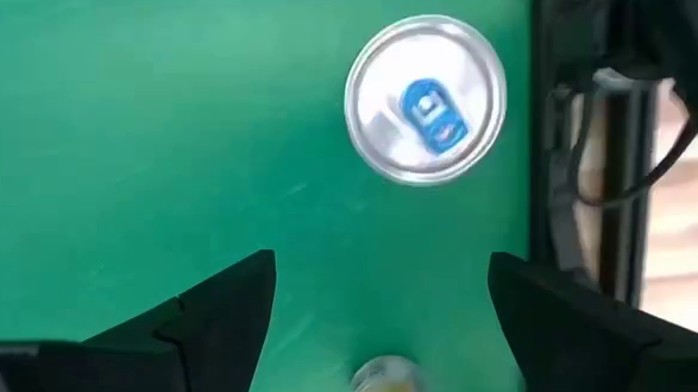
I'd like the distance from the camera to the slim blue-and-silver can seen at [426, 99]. 8.8 in.
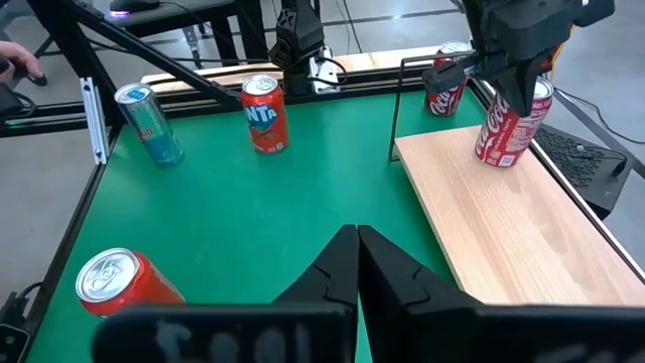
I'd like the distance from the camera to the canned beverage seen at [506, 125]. 16.5 in.
